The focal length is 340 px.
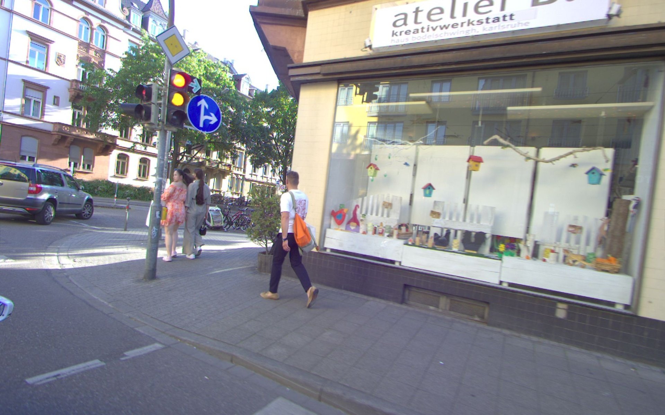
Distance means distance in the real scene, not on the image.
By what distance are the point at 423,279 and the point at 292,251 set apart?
1882 millimetres

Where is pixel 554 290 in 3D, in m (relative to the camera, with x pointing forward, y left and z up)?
(4.10, -2.65, -0.85)

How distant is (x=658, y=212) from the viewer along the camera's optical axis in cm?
365

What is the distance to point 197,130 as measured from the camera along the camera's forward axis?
5.55 m

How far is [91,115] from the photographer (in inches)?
1135

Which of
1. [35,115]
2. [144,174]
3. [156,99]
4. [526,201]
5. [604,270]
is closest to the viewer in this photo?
[604,270]

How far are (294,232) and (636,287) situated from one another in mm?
3976

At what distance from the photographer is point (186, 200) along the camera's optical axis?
664 centimetres

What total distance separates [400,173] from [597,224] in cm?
272

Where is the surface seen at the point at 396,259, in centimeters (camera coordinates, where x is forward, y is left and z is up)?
(504, -93, -61)

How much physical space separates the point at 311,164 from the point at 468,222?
261 cm

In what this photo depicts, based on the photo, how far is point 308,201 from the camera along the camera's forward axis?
471 centimetres

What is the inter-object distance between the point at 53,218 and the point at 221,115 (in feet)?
31.9

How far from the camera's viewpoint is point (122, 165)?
3725cm

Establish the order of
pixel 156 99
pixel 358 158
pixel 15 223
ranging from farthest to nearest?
pixel 15 223, pixel 358 158, pixel 156 99

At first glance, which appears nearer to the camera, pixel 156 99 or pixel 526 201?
pixel 526 201

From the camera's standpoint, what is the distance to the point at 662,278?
3.64m

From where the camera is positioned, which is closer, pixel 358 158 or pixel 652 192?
pixel 652 192

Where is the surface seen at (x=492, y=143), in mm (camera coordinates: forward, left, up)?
(4852, -2251, 1001)

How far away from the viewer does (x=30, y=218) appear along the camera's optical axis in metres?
9.58

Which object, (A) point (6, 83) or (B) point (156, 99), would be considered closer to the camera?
(B) point (156, 99)

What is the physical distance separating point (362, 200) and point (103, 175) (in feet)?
123

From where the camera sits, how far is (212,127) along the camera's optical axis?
5.73m
